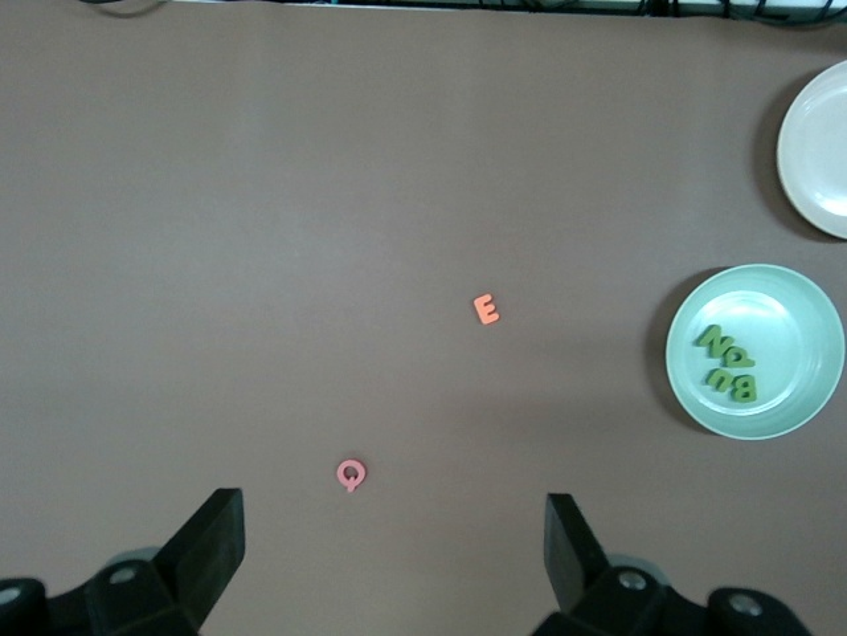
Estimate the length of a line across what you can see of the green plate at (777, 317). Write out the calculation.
Real size ~ 19.6 cm
Edges: (755, 265), (755, 439)
Size in the image = 439 - 265 = 174 px
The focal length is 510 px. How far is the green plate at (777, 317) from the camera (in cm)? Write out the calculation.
Depth = focal length * real size / size in the image = 510 * 19.6 / 174 = 57.4 cm
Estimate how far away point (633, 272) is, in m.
0.59
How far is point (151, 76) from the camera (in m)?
0.59
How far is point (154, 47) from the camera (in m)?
0.59
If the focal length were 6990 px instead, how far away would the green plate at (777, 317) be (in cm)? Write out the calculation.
Depth = focal length * real size / size in the image = 6990 * 19.6 / 174 = 787.4 cm
